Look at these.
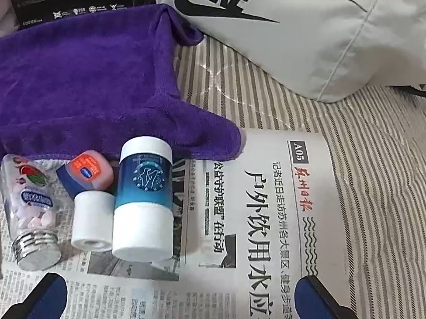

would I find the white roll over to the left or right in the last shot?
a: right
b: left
b: left

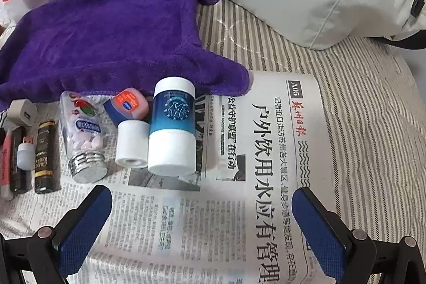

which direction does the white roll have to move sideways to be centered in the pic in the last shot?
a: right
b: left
a: right

